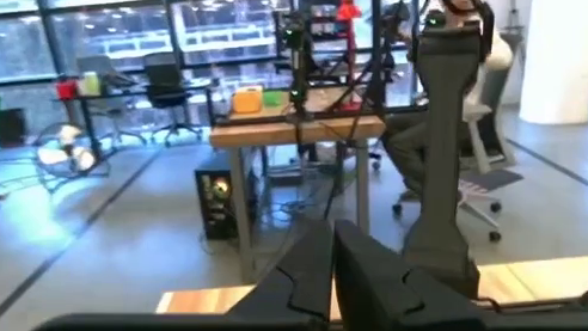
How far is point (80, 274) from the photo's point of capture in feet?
7.408

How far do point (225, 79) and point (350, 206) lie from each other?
8.976ft

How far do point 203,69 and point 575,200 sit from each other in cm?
387.9

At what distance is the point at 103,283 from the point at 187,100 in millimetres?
2567

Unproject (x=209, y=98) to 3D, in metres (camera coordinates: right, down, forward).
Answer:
(-0.894, -0.710, 4.125)

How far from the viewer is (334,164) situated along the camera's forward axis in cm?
295.2

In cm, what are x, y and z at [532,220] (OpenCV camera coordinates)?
(145.5, 33.6, 232.9)

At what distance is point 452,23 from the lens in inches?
18.30

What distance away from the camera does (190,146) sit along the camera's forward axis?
4648mm

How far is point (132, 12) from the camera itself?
445.8cm

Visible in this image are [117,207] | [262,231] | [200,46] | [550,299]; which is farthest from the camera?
[200,46]

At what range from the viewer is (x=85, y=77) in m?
3.758

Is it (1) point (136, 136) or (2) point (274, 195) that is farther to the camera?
(1) point (136, 136)

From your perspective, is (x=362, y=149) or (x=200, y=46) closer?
(x=362, y=149)

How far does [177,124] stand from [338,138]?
132.87 inches

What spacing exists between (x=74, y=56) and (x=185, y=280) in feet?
12.213

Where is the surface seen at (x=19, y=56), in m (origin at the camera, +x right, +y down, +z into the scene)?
(-3.240, -1.285, 4.565)

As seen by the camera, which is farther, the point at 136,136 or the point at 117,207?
the point at 136,136

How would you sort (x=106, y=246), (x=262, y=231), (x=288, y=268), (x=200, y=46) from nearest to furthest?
(x=288, y=268) → (x=262, y=231) → (x=106, y=246) → (x=200, y=46)

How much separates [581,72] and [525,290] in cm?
418.5

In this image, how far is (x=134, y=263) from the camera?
7.604ft

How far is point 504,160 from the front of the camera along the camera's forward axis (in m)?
2.001

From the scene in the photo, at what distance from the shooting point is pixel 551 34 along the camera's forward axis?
3.766 metres
